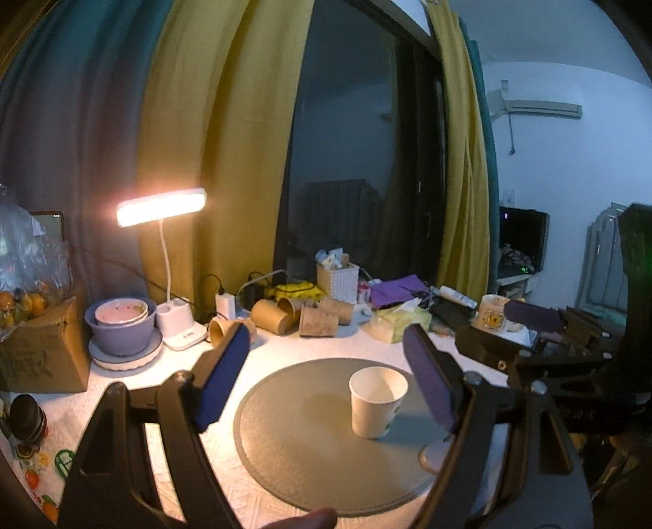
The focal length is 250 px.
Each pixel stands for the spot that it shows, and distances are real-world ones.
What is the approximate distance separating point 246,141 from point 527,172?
221.8 centimetres

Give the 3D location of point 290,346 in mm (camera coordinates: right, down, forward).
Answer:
(-71, 177, 508)

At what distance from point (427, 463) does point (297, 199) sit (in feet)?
2.451

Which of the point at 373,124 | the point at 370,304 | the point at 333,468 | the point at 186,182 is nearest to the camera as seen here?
the point at 333,468

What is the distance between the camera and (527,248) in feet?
4.435

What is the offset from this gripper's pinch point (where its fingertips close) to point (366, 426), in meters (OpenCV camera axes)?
(0.052, 0.169, 0.130)

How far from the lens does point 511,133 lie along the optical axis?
5.033 ft

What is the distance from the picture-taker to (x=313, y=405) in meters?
0.333

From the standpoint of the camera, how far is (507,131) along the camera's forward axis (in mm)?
1557

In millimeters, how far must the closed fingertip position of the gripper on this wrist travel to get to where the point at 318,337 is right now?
442

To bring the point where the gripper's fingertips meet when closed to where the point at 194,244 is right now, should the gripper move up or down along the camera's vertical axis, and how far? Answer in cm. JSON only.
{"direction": "up", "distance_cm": 7.7}

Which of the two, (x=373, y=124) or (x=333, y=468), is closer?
(x=333, y=468)

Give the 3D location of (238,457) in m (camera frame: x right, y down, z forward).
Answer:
(-0.105, 0.238, 0.223)

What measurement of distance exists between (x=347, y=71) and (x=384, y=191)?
64.6 cm

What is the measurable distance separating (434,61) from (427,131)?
563 mm

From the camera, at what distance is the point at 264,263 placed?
65.0 centimetres

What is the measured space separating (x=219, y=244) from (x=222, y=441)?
42.4cm

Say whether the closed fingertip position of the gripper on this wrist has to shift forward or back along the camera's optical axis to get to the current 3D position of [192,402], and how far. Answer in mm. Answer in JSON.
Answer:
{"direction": "back", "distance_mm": 62}

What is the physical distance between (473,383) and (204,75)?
61.9 centimetres

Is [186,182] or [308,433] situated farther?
[186,182]

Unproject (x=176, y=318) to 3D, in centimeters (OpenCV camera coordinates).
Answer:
(-32.1, 12.1, 46.6)

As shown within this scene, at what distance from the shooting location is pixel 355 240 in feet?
3.548

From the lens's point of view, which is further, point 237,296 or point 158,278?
point 237,296

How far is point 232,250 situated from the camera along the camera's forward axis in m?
0.571

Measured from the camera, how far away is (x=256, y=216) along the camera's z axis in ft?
1.932

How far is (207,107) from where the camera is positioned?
1.403 ft

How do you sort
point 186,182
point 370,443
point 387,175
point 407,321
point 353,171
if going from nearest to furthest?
point 370,443, point 186,182, point 407,321, point 353,171, point 387,175
